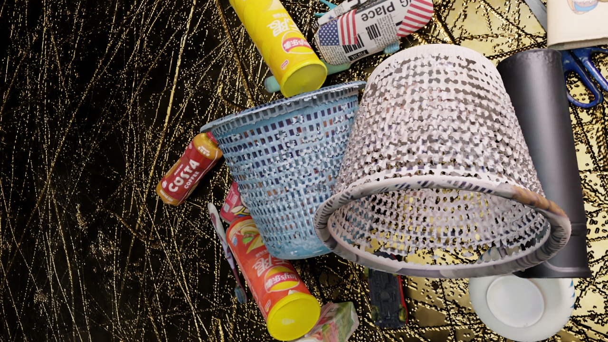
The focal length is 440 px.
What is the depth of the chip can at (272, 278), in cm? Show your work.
Edge pixels: (246, 216), (302, 336)
Real size across the line of sight ≈ 19.1 cm
Size in pixels = √((302 − 246)² + (336 − 216)²) = 132 px
Depth = focal length × real size ÷ size in pixels = 440 × 19.1 ÷ 132 = 63.7 cm
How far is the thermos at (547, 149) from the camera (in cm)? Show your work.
Edge pixels: (533, 49), (553, 278)
Real size across the line of sight ≈ 25.3 cm
Size in pixels = √((553 − 533)² + (278 − 49)²) = 230 px
Depth = focal length × real size ÷ size in pixels = 440 × 25.3 ÷ 230 = 48.4 cm
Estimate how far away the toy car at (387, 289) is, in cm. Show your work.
Edge pixels: (382, 251), (391, 328)
Real size across the line of sight ≈ 10.8 cm
Size in pixels = √((391 − 382)² + (328 − 251)²) = 78 px
Depth = focal length × real size ÷ size in pixels = 440 × 10.8 ÷ 78 = 60.9 cm
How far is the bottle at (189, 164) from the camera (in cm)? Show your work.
Edge pixels: (214, 138), (162, 200)
Real size across the line of sight ≈ 14.5 cm
Size in pixels = √((214 − 162)² + (200 − 138)²) = 81 px
Depth = focal length × real size ÷ size in pixels = 440 × 14.5 ÷ 81 = 78.8 cm
